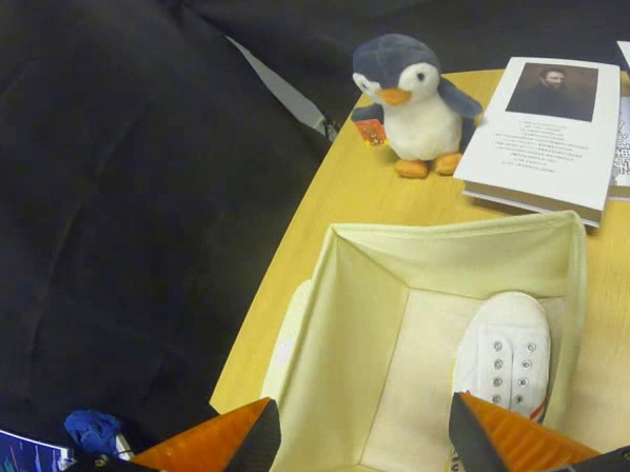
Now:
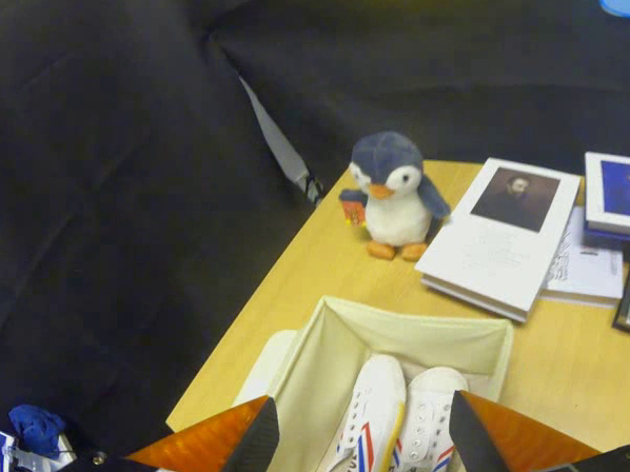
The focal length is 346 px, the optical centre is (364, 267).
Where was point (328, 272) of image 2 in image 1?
[354, 205]
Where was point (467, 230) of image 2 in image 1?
[506, 127]
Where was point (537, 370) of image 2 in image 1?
[622, 288]
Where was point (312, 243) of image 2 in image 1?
[335, 180]
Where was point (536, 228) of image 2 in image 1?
[587, 117]
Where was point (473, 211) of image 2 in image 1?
[509, 107]
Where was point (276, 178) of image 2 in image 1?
[292, 128]
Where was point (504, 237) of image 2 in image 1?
[553, 130]
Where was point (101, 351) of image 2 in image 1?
[141, 338]
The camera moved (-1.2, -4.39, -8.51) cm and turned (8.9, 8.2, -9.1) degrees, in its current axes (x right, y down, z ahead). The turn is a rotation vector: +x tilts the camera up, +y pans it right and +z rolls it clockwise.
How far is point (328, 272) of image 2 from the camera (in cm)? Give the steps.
Same point in image 1: (354, 205)
Lens distortion: too large to triangulate
Estimated depth ≈ 64.2 cm
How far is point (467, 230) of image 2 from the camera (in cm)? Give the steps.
Same point in image 1: (506, 127)
Lens distortion: too large to triangulate
Estimated depth ≈ 49.8 cm
